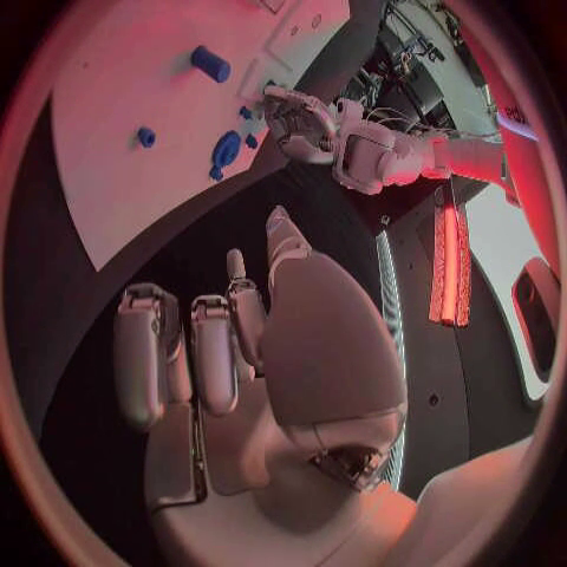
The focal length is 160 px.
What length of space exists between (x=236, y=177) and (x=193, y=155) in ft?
0.753

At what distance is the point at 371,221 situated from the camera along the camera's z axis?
2.281 m

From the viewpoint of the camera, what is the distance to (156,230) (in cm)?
23.2

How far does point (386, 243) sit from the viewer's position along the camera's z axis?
2108 mm

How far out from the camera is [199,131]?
15.8cm

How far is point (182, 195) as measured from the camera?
22.7 centimetres

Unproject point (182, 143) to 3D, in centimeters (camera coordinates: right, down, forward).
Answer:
(-12.0, -14.0, 14.8)

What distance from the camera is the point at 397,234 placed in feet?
6.624

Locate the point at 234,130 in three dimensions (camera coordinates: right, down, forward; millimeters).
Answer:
(-77, -212, 222)

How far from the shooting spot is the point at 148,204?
164 millimetres

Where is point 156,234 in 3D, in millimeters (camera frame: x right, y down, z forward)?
(-225, -72, 237)

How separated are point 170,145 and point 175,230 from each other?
0.621 ft

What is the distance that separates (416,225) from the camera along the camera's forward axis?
175.3cm

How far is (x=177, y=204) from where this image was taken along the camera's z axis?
23.2 centimetres

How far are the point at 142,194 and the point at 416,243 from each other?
2490 millimetres
